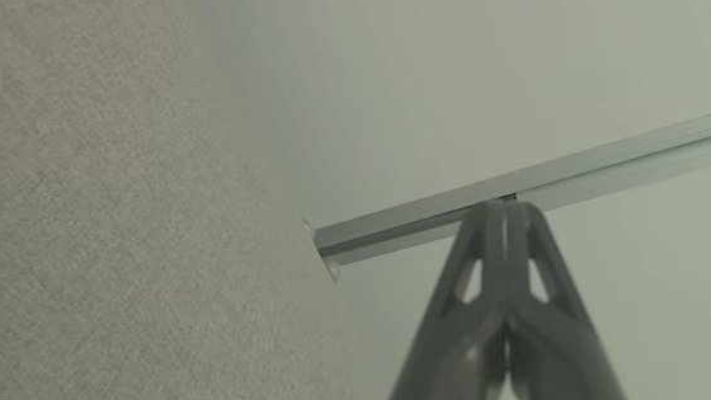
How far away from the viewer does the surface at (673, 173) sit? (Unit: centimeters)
Estimated at 69.4 cm.

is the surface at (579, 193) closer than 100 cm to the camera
Yes

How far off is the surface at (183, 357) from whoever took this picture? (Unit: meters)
The camera is 0.280 m from the surface at (183, 357).

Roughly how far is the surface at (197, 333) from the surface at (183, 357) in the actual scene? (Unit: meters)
~0.014 m

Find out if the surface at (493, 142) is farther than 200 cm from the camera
No

